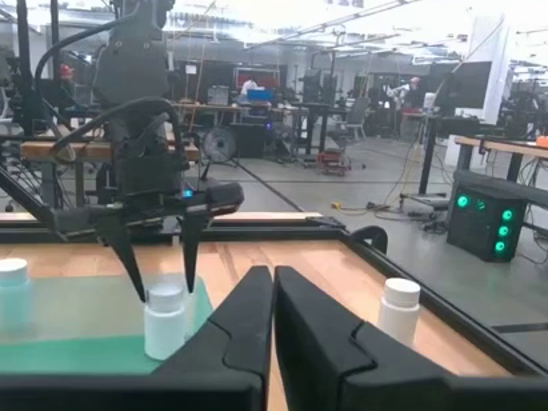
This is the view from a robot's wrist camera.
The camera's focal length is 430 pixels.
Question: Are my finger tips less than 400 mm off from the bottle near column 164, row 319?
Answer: Yep.

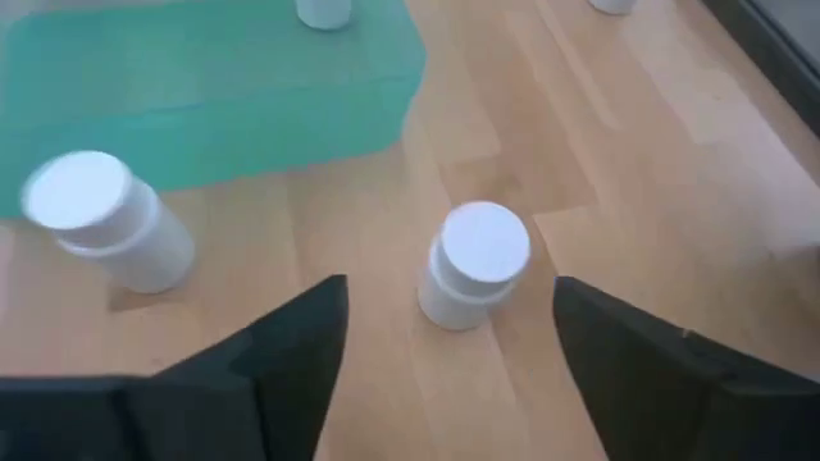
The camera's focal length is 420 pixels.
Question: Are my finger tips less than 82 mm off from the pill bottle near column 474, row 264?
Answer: Yep.

